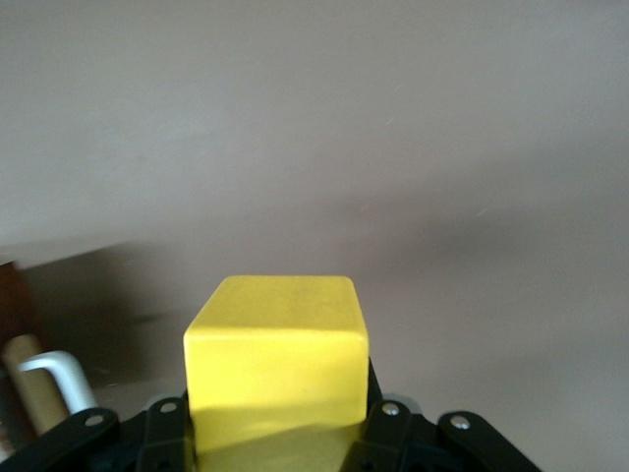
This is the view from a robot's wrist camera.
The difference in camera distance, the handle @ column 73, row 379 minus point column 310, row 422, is 0.209 metres.
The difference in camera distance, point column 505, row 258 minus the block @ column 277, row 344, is 0.331 metres.
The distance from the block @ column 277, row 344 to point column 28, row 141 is 0.451 metres.
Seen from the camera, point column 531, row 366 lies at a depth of 0.463 metres.
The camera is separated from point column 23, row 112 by 0.403 metres.
